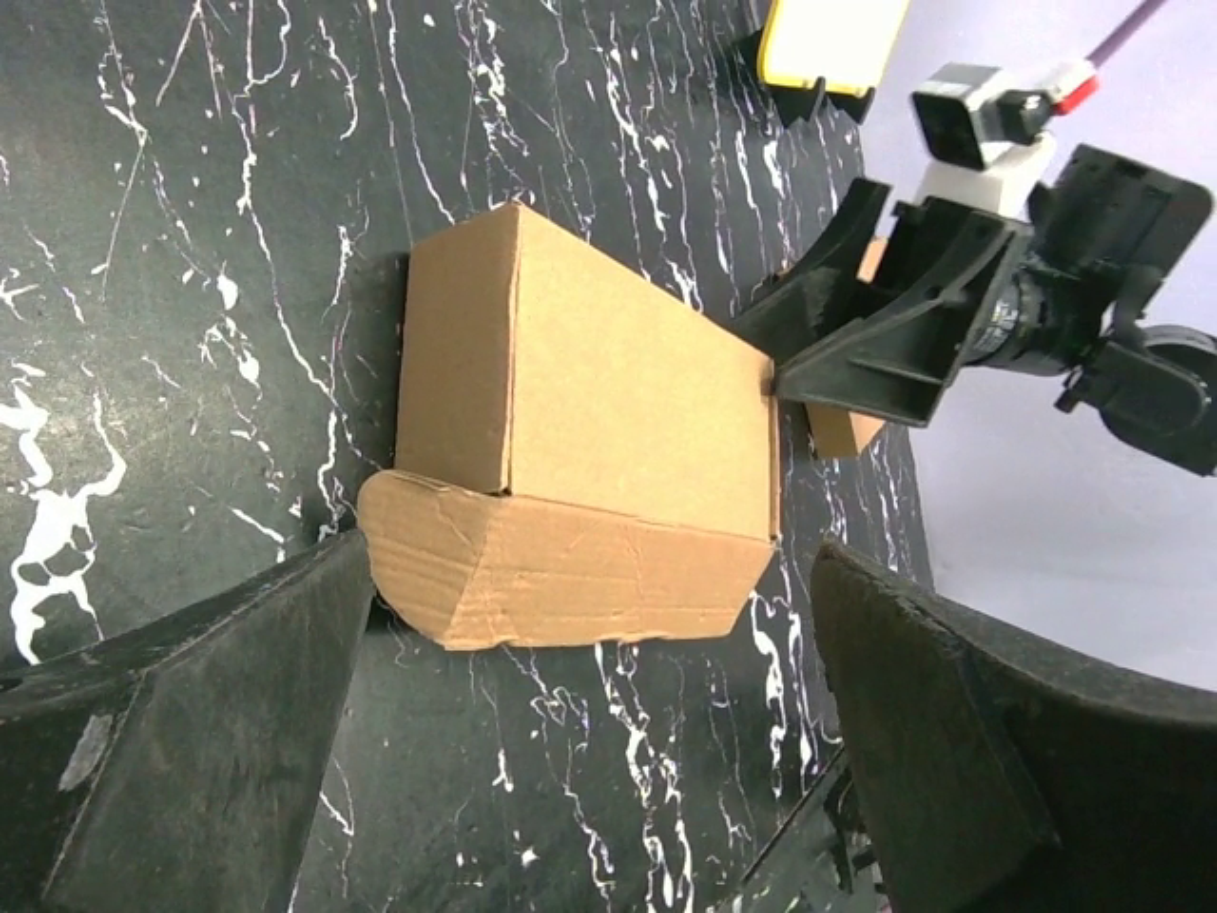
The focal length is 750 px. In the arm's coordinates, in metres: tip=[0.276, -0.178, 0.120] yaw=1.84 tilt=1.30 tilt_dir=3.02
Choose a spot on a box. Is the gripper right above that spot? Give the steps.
Box: at (577, 493)
Going straight down, the gripper lands at: (287, 577)
Error right in the image: about 0.064 m
Error up in the image: about 0.028 m
Image right, in the arm's axes = (cos(yaw), sin(yaw)) = (cos(1.84), sin(1.84)) = (-0.266, 0.964)
Image up, in the arm's axes = (-sin(yaw), cos(yaw)) = (-0.964, -0.266)
Move = error right * image right + error up * image up = 0.064 * (-0.266, 0.964) + 0.028 * (-0.964, -0.266) = (-0.044, 0.054) m
New position = tip + move = (0.276, -0.178) + (-0.044, 0.054) = (0.232, -0.124) m
Distance to move = sqrt((-0.044)^2 + 0.054^2) = 0.070 m
Lined up (within 0.02 m)? 0.070 >= 0.02, so no
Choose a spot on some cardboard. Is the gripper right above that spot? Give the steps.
Cardboard: at (843, 432)
Going straight down, the gripper lands at: (287, 577)
Error right in the image: about 0.386 m
Error up in the image: about 0.123 m
Image right, in the arm's axes = (cos(yaw), sin(yaw)) = (cos(1.84), sin(1.84)) = (-0.266, 0.964)
Image up, in the arm's axes = (-sin(yaw), cos(yaw)) = (-0.964, -0.266)
Move = error right * image right + error up * image up = 0.386 * (-0.266, 0.964) + 0.123 * (-0.964, -0.266) = (-0.221, 0.339) m
New position = tip + move = (0.276, -0.178) + (-0.221, 0.339) = (0.055, 0.161) m
Distance to move = sqrt((-0.221)^2 + 0.339^2) = 0.405 m
Lined up (within 0.02 m)? 0.405 >= 0.02, so no
